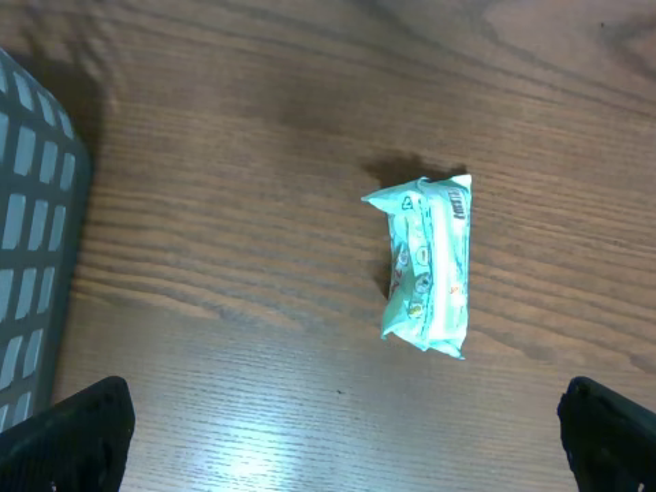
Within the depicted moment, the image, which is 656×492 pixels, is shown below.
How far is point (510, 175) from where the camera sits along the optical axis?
0.33 metres

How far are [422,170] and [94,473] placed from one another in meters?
0.28

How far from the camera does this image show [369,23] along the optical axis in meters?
0.33

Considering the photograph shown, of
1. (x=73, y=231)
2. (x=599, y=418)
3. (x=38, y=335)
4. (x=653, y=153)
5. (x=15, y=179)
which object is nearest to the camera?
(x=599, y=418)

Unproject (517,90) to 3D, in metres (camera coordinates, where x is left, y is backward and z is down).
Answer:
(-0.143, -0.329, -0.117)

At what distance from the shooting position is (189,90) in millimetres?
324

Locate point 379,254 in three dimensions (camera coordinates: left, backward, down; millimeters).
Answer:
(-37, -320, 6)

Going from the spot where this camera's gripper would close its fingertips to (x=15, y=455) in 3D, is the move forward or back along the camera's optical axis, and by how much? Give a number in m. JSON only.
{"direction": "back", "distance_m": 0.026}

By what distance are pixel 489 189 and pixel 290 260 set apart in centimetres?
15.6

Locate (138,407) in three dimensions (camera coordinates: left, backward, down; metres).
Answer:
(0.131, -0.311, 0.113)

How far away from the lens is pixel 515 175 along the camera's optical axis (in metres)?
0.33

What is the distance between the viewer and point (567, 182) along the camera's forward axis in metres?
0.33

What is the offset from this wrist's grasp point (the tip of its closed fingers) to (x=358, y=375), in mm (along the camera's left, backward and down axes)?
(-20, -220, 58)

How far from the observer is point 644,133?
12.96 inches

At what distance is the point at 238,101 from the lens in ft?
1.06

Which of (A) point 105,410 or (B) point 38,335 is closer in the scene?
(A) point 105,410

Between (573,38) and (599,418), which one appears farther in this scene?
(573,38)

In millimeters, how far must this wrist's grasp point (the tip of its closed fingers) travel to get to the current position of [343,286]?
223

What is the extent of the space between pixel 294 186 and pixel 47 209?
0.499ft

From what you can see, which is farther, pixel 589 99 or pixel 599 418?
pixel 589 99

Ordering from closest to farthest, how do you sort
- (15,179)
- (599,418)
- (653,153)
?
(599,418) → (15,179) → (653,153)

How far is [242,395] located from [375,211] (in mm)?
161

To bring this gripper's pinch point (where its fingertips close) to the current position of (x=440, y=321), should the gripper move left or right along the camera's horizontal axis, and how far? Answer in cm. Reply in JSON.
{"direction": "right", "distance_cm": 6.9}

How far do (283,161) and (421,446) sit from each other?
0.23 m

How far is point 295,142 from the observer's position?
0.32 meters

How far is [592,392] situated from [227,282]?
10.41 inches

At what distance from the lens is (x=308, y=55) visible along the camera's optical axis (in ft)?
1.07
